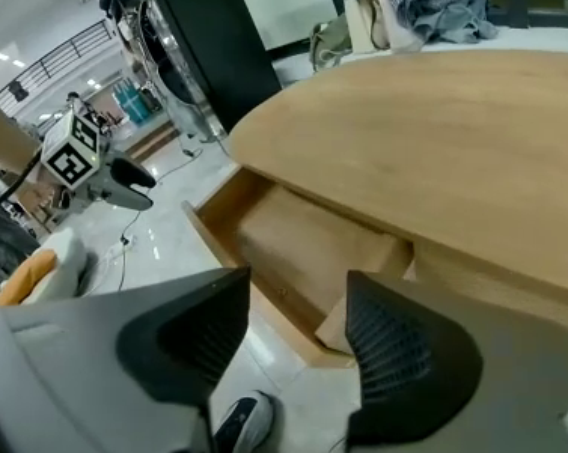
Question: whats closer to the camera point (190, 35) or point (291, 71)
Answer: point (190, 35)

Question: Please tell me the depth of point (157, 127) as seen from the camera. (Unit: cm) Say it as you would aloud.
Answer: two hundred eighty-one centimetres

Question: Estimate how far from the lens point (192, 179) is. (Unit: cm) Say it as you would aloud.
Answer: one hundred fifty-six centimetres

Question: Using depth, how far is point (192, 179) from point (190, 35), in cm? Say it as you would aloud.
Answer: one hundred centimetres

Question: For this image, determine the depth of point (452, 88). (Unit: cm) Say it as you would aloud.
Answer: twenty-five centimetres

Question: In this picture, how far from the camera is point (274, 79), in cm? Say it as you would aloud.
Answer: one hundred four centimetres

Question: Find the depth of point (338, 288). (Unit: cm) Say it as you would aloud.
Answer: twenty-nine centimetres

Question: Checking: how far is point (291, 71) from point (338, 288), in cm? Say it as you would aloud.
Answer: one hundred thirty-seven centimetres

